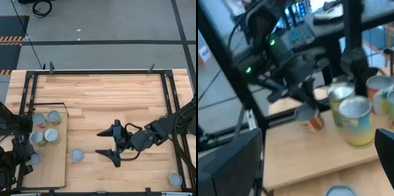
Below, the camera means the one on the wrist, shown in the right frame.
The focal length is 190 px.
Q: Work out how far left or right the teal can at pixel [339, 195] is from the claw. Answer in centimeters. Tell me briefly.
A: Probably 6.1 cm right.
